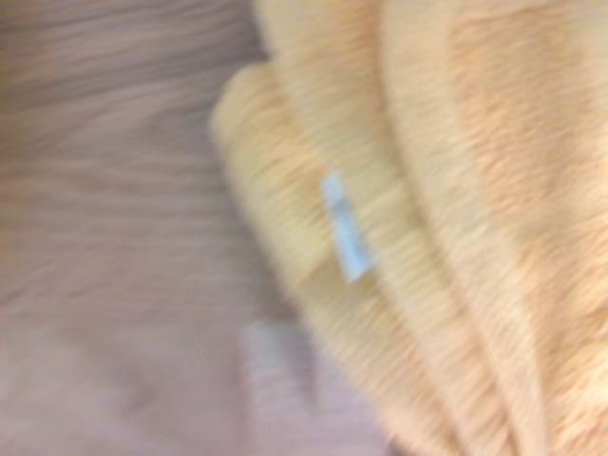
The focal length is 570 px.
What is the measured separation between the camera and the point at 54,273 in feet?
0.560

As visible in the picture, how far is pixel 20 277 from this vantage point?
0.171 meters

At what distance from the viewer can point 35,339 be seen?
0.561 ft

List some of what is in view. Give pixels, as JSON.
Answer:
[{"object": "small white tag", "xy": [343, 229]}]

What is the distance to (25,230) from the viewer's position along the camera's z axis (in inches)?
6.70

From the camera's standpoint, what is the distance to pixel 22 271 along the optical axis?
6.72 inches
